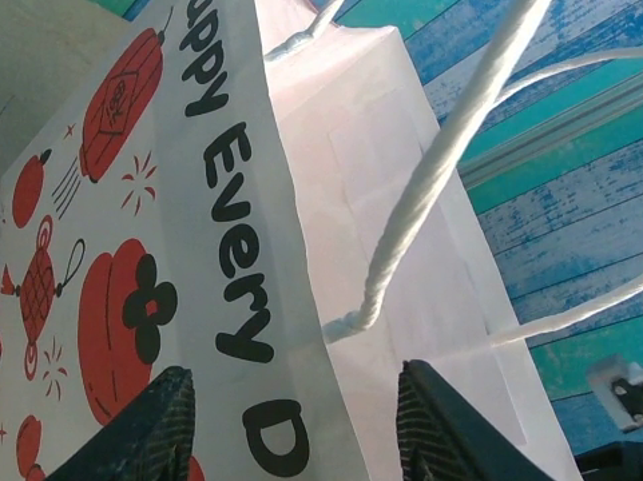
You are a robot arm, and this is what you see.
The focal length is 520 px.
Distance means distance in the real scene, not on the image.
Operator: How far is it from the spot at column 288, row 477 over to the spot at column 421, row 286? No need to be exact.
Robot: About 0.11 metres.
Operator: What is the range offset of the spot at column 35, row 412 behind the spot at column 349, row 436? No need to be exact.
Robot: The spot at column 35, row 412 is 0.09 metres farther back.
Operator: please estimate depth for the spot at column 30, row 10
No need to be exact.
Robot: 0.41 metres.
Operator: What's the camera's distance to the spot at column 288, row 477? No need to be exact.
Robot: The spot at column 288, row 477 sits about 0.11 metres away.
